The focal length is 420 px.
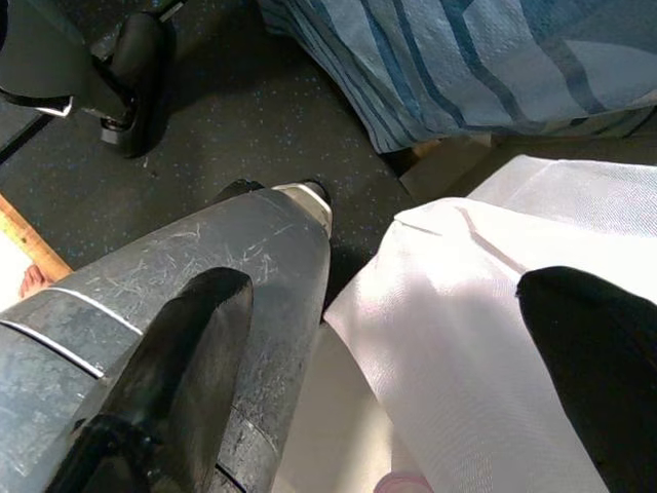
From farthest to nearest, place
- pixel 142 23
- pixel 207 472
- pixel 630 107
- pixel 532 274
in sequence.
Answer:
pixel 142 23, pixel 630 107, pixel 532 274, pixel 207 472

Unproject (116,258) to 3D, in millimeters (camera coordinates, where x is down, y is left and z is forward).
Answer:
(4, 54, 106)

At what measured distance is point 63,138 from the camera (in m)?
0.608

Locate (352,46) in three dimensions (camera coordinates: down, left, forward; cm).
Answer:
(-14.8, -1.9, 31.6)

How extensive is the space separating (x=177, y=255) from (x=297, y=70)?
0.535 meters

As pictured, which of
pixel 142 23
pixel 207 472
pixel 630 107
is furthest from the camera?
pixel 142 23

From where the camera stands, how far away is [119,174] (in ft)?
2.030

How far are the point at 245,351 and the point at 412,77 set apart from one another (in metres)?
0.248

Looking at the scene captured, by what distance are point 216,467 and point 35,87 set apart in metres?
0.350

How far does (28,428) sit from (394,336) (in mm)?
171

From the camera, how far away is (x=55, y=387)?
0.239ft

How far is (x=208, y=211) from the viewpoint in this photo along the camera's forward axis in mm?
150

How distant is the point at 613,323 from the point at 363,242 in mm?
575

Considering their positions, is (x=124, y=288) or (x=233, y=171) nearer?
(x=124, y=288)

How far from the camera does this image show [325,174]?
62.1 cm

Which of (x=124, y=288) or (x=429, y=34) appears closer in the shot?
(x=124, y=288)

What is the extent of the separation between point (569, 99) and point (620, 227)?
0.289 ft

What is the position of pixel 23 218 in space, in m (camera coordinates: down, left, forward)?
(-0.036, 0.474, 0.645)

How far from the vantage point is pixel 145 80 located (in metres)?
0.556

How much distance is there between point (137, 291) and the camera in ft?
0.312

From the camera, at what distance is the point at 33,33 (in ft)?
0.938

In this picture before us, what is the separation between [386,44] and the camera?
0.290 m
